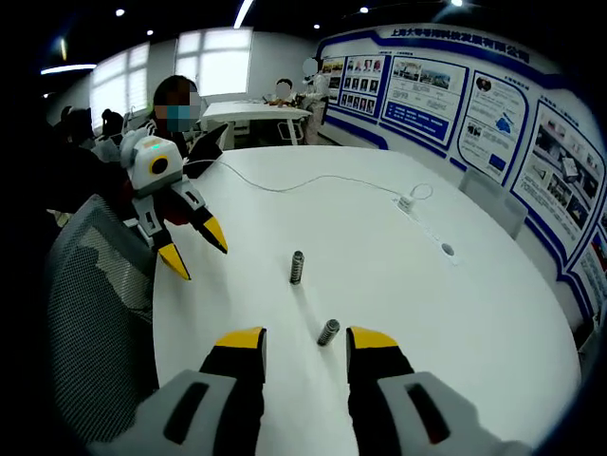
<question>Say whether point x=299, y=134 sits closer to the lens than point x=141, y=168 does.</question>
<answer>No.</answer>
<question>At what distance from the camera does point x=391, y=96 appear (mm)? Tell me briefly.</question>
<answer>Maybe 2073 mm.</answer>
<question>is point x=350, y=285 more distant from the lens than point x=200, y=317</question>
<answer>Yes.</answer>
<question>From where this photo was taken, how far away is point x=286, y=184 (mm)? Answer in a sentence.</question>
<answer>I'd say 514 mm.</answer>
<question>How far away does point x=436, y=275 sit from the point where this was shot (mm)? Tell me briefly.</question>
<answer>Estimated at 332 mm.</answer>
